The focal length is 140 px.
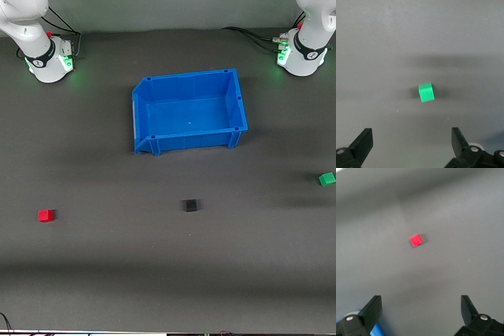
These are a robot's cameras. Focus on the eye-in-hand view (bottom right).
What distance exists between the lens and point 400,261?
22.98 inches

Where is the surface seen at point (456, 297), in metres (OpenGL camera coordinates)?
(0.160, -0.199, -0.581)

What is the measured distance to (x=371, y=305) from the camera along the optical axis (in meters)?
0.130

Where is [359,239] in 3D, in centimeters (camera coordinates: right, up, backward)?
(-25.8, 5.4, -58.9)

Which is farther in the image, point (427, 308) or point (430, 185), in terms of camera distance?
point (427, 308)

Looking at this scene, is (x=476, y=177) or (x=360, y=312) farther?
(x=476, y=177)

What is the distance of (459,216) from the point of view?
523mm

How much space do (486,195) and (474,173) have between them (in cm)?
9.4

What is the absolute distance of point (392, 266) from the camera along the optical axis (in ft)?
1.942

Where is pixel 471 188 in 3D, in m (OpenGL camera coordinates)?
(0.194, 0.241, -0.500)

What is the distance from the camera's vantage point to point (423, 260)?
572 millimetres

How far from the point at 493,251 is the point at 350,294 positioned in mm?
656

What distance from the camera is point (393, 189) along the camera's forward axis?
536mm

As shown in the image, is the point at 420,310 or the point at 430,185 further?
the point at 420,310

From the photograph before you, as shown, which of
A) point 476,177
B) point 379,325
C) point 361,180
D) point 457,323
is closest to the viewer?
point 476,177

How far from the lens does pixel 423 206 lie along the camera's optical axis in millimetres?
534

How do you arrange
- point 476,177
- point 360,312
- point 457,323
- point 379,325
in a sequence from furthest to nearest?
point 379,325, point 457,323, point 476,177, point 360,312

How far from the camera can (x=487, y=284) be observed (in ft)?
1.817

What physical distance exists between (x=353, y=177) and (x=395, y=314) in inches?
23.87

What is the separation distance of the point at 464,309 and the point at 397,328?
60.9 cm

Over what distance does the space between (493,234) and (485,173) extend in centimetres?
22.8

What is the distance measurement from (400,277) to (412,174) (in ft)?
1.382

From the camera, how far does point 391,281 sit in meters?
0.605
